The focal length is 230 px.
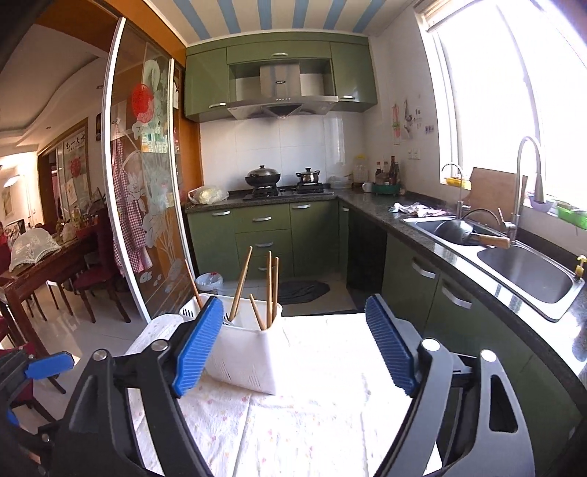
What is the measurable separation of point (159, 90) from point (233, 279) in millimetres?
1760

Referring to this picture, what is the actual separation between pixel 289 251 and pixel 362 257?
2.473ft

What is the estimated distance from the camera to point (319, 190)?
1.978 metres

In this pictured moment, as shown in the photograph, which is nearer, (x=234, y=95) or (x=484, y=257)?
(x=484, y=257)

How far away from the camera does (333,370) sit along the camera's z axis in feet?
1.155

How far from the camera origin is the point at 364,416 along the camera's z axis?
0.250 metres

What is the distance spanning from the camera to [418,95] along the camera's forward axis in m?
1.189

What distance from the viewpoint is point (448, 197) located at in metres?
1.148

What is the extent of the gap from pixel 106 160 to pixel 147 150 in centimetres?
46.6

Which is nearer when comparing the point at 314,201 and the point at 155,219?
the point at 155,219

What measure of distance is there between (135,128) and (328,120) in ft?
5.984

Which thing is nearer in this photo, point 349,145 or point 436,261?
point 436,261

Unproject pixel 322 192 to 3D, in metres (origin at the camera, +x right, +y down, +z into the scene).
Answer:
(0.275, -0.431, 1.934)

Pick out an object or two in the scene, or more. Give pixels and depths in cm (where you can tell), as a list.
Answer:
- glass sliding door [147,206]
- steel sink [525,272]
- holder [250,361]: 28.1 cm

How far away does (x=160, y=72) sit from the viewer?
1134 mm

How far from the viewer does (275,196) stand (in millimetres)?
1889

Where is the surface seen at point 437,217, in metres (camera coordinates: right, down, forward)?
(0.730, -0.125, 0.951)

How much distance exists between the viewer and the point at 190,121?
1.850 meters
